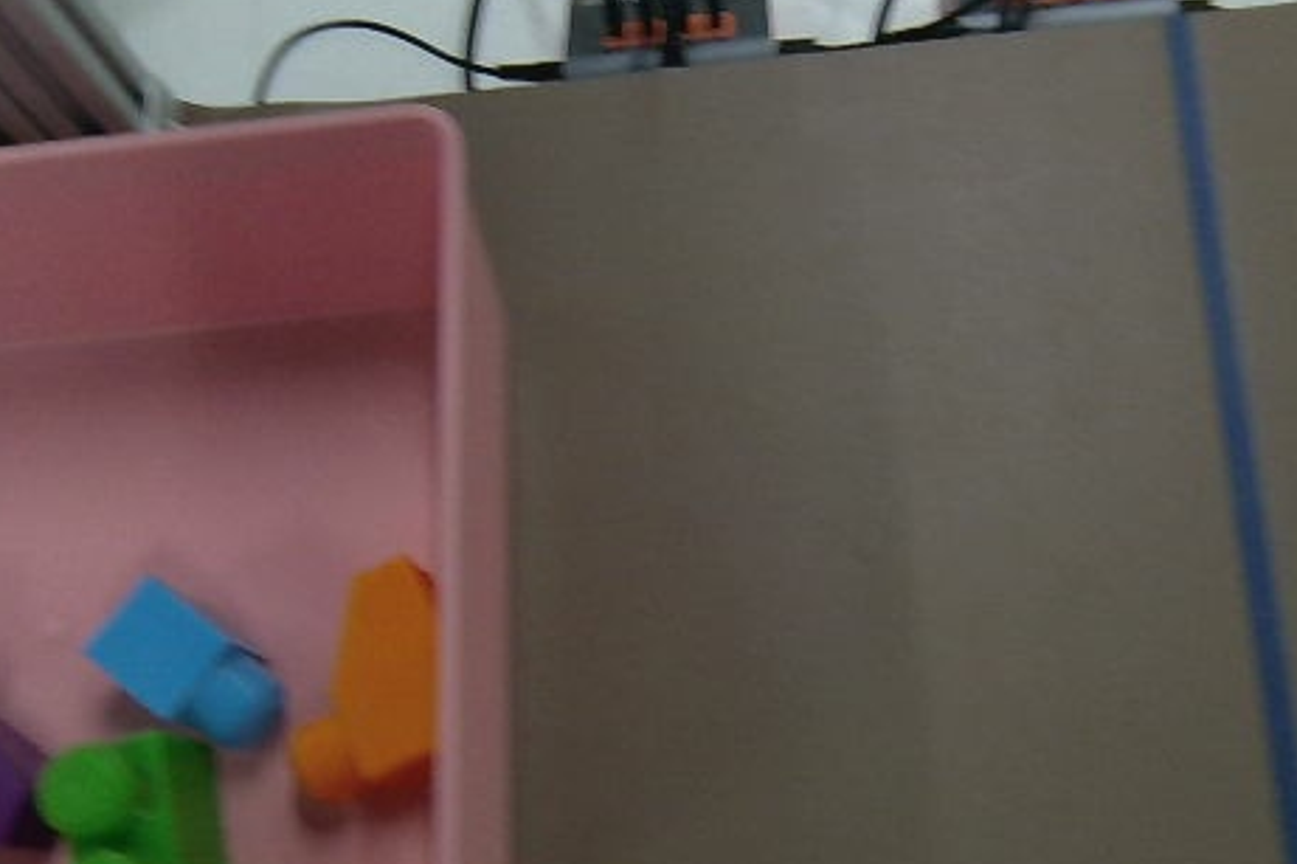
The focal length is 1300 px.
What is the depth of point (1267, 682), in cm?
41.0
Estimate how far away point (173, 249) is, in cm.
41.4
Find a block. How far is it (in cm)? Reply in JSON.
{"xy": [161, 648], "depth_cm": 40.8}
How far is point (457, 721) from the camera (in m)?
0.33
